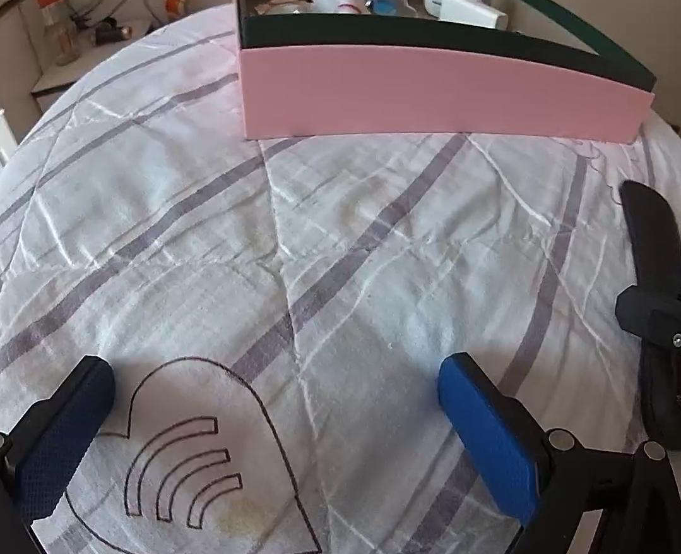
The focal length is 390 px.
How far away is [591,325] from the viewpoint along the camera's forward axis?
12.8cm

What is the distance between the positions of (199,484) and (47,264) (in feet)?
0.311

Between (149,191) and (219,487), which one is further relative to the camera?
(149,191)

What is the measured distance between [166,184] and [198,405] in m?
0.090

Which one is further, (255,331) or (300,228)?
(300,228)

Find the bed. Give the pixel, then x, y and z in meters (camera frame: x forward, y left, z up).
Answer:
(346, 242), at (0.136, -0.002, 0.012)

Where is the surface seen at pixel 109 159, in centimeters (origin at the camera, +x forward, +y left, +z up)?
(14.6, 10.2, 5.2)

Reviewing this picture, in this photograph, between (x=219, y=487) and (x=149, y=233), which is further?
(x=149, y=233)

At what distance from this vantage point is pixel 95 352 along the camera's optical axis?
0.098 metres

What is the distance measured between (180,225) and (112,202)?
0.033 m

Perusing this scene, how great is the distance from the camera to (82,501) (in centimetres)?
7.4

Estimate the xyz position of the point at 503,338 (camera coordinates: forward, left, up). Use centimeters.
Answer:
(12.1, -5.5, -2.1)

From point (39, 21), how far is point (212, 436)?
113.8cm

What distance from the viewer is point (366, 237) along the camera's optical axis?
0.138 meters

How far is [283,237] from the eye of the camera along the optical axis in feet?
0.437

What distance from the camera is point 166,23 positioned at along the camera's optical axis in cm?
96.7

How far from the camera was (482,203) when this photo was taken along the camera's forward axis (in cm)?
15.7

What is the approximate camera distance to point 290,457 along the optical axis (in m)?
0.093
